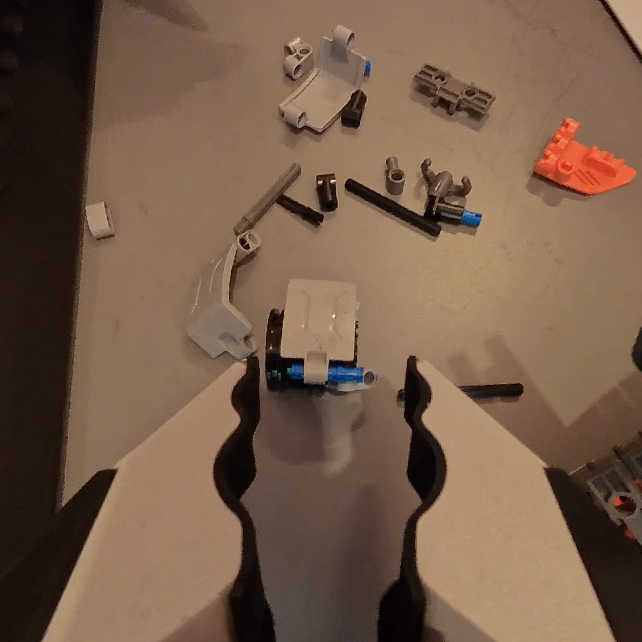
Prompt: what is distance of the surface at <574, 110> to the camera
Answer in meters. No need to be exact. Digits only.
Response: 0.25

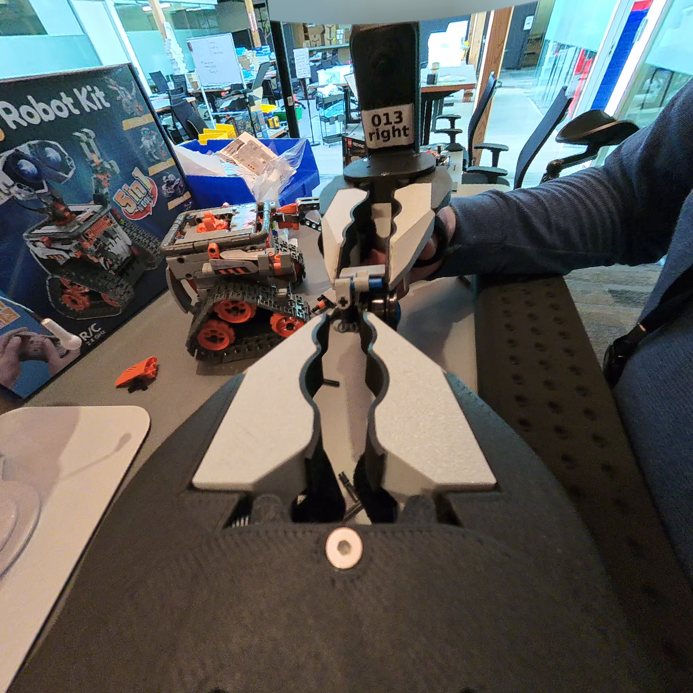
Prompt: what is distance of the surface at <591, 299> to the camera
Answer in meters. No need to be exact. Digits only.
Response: 1.91

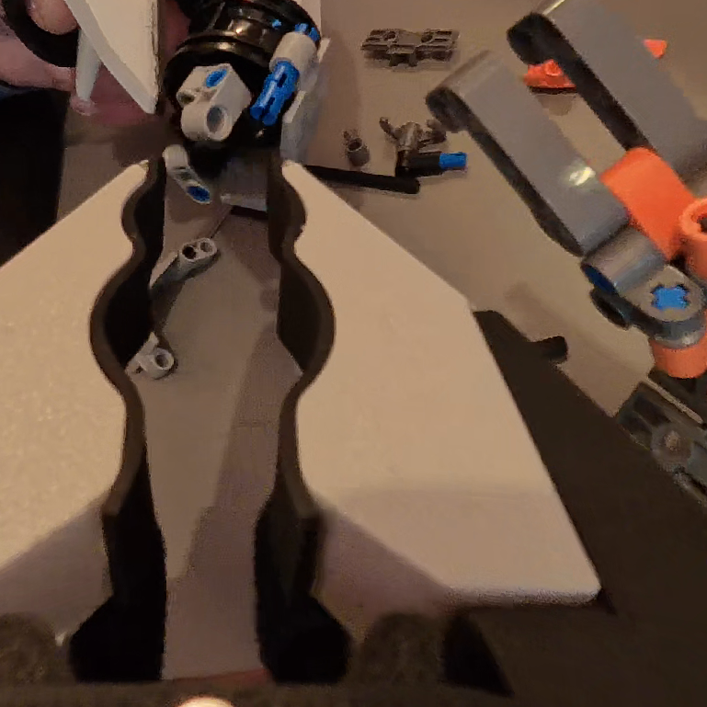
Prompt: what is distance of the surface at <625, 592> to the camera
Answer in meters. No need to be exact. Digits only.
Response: 0.07

